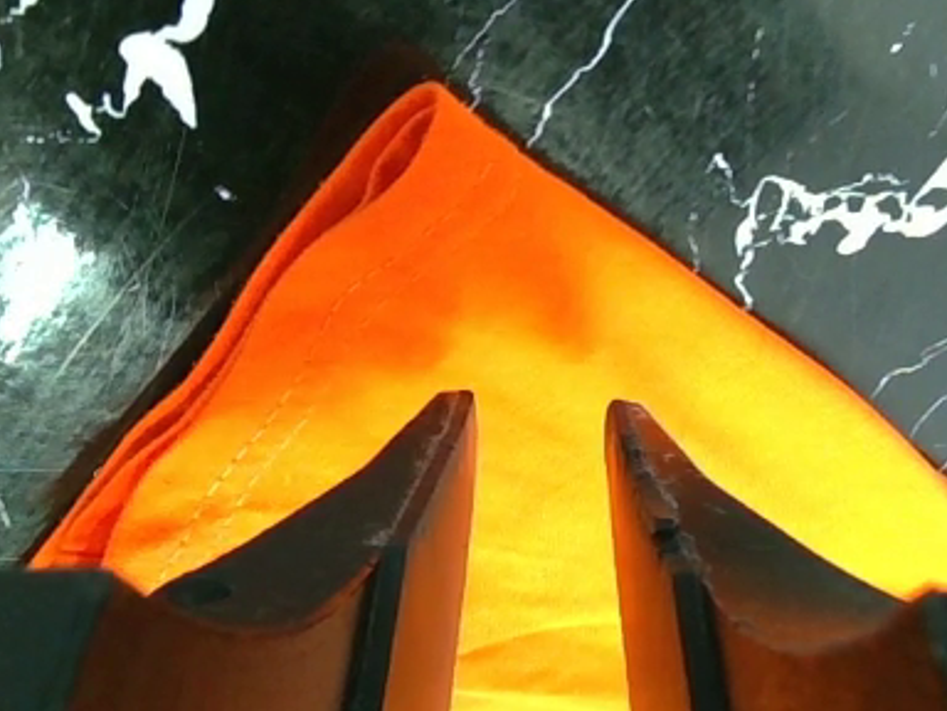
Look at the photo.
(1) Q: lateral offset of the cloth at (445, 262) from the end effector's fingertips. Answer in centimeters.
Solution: 1.5 cm to the left
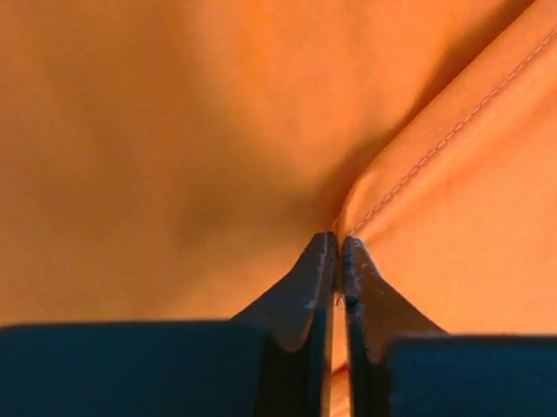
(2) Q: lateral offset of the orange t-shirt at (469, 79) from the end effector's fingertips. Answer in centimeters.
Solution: 4.2 cm to the right
